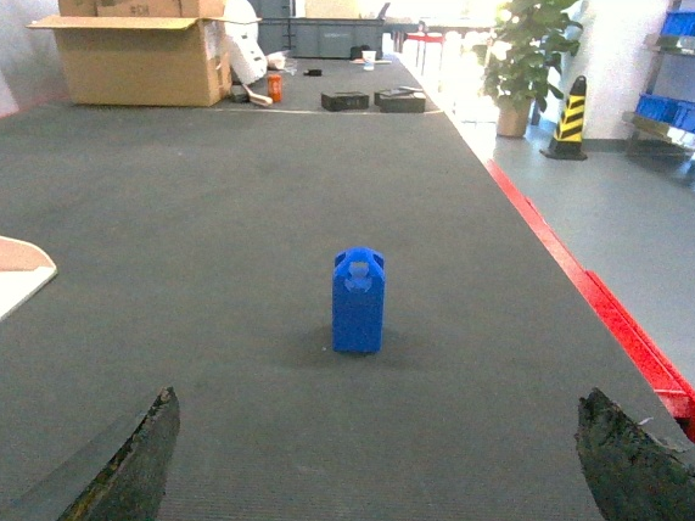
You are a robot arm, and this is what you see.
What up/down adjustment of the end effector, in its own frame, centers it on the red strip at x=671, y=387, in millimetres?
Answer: Down: 217 millimetres
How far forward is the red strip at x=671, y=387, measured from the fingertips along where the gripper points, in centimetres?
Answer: Roughly 25.5 centimetres
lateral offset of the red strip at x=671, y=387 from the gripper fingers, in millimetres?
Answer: Right: 289 millimetres
